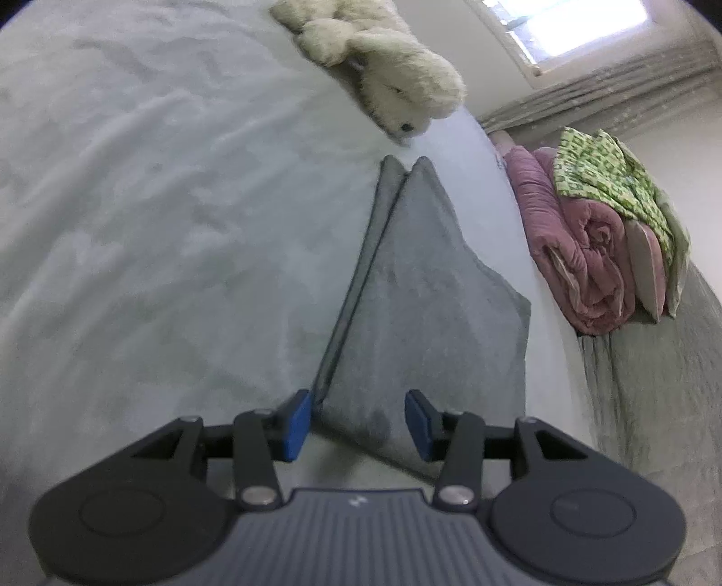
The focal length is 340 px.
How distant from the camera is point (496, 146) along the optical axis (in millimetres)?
1643

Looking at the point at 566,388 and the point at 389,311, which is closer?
the point at 389,311

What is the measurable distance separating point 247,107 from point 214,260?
131 millimetres

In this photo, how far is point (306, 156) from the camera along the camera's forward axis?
0.226 m

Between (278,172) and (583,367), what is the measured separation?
104.1 centimetres

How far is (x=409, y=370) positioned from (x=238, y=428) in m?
0.144

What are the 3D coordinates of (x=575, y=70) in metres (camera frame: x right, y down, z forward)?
(1.417, -1.624, 1.383)

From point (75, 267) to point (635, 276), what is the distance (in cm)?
121.0

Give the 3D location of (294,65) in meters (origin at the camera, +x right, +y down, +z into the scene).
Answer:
(-0.061, -0.254, 0.263)

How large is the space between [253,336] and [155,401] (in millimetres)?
55

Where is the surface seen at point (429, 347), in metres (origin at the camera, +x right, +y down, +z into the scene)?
(0.052, 0.019, 0.236)

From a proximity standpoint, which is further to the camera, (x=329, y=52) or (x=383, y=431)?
(x=329, y=52)

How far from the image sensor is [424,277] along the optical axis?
0.875ft

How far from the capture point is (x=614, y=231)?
732 mm

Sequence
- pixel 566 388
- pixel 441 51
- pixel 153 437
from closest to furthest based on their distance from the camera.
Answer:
pixel 153 437
pixel 566 388
pixel 441 51

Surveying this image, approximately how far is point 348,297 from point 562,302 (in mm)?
943

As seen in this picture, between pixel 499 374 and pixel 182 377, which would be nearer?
pixel 182 377

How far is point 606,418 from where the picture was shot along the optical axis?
0.786 meters

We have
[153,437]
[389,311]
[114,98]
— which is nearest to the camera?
[153,437]

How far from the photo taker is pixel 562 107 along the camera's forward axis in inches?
59.67

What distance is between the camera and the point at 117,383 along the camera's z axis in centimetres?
9.7

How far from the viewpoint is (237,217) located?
0.533 feet

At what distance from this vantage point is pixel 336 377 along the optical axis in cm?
17.2
